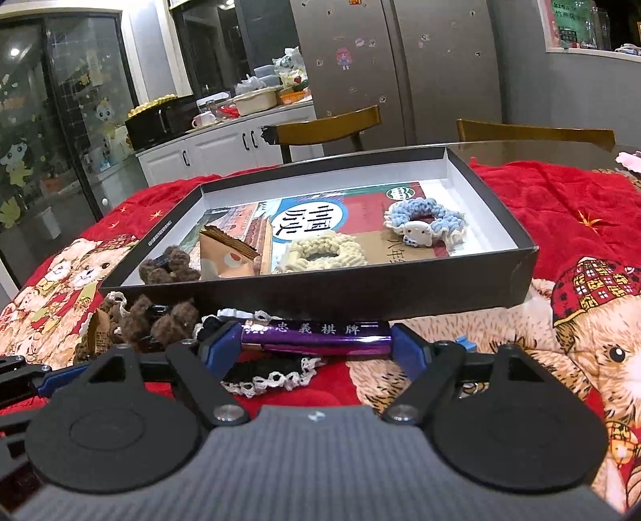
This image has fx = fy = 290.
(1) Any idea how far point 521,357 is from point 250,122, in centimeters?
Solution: 186.9
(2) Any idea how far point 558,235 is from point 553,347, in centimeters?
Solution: 11.9
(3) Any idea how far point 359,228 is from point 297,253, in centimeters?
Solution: 7.0
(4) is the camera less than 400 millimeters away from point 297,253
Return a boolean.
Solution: True
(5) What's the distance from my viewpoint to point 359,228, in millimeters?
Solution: 263
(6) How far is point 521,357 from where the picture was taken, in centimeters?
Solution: 7.3
